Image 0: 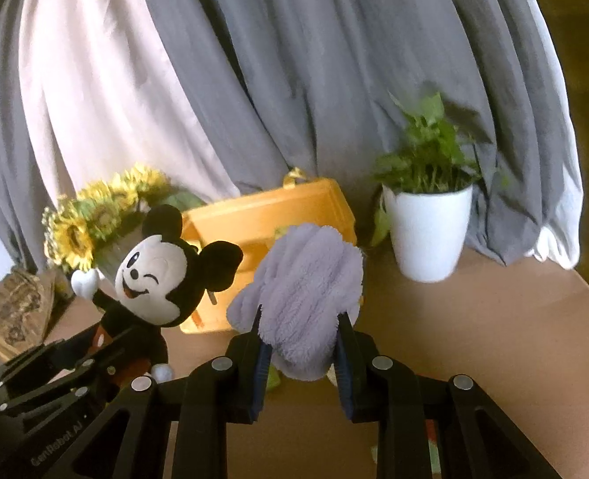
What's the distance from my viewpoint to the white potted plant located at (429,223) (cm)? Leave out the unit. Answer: 33.0
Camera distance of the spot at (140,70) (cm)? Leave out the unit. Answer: 39.8
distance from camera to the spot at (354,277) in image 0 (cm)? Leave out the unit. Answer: 11.4
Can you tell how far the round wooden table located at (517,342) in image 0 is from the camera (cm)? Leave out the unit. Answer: 24.3
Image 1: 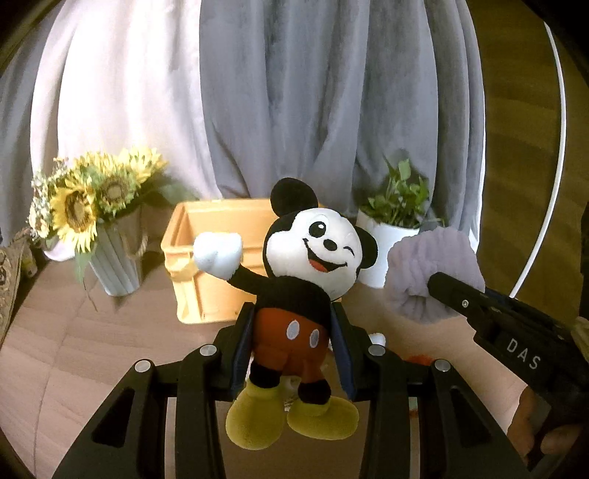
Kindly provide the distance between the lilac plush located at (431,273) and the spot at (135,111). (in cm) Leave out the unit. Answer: 54.5
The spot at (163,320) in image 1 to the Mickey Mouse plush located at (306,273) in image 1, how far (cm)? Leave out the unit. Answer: 31.9
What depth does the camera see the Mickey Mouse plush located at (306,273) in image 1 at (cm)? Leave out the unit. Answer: 11.8
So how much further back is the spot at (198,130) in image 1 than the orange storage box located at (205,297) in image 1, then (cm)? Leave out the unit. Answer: 10.1
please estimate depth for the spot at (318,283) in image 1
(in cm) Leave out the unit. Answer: 11.8
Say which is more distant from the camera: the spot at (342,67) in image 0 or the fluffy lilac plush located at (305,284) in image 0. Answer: spot at (342,67) in image 0
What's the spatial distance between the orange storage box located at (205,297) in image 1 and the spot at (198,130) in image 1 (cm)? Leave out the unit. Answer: 35.8
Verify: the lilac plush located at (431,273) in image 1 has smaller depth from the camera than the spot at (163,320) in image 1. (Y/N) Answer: Y
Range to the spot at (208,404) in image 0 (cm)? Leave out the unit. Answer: 5.8
